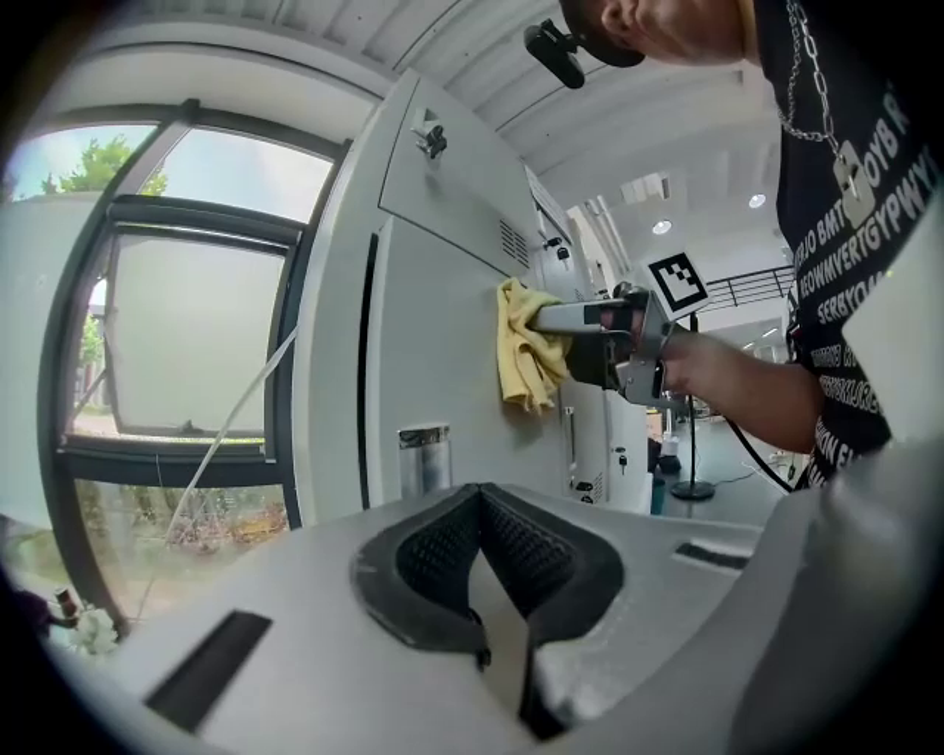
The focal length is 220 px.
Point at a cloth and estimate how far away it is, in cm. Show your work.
Location: (524, 347)
Edge pixels: (533, 288), (533, 410)
Apparent size = 410 − 288 = 122 px
Actual size ≈ 13.5 cm
Distance = focal length × actual size / apparent size = 220 × 13.5 / 122 = 24.3 cm
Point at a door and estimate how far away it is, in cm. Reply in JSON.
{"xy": [435, 356], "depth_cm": 16.3}
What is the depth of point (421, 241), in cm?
18.0
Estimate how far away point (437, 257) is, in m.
0.18
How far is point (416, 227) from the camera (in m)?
0.18
